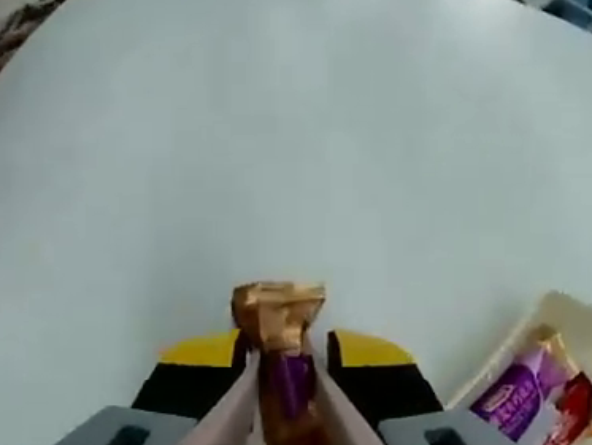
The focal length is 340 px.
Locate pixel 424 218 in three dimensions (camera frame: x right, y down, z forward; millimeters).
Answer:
(73, -1, 183)

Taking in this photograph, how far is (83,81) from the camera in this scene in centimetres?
22.4

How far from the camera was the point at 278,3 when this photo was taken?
0.296 metres

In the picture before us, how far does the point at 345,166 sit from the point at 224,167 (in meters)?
0.071

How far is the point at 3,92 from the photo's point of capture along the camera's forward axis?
21.7 cm

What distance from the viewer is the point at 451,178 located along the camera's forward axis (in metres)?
0.198

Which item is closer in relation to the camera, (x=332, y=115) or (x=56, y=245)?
(x=56, y=245)

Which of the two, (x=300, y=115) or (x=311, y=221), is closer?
(x=311, y=221)

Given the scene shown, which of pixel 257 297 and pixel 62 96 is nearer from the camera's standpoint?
pixel 257 297

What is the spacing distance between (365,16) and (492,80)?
14.5 centimetres

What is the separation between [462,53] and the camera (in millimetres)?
277

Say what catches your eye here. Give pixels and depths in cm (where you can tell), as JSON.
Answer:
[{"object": "snack packet", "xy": [280, 374], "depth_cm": 11.6}, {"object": "container", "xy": [568, 394]}, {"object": "white desk", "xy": [299, 116], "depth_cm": 21.5}]

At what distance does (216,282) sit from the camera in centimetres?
15.9

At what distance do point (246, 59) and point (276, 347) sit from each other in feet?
0.707

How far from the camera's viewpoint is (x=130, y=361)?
136mm

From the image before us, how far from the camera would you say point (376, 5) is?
311 millimetres

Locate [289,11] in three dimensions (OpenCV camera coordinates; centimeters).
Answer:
(-0.5, -20.8, 28.8)

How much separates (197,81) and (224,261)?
0.469 feet
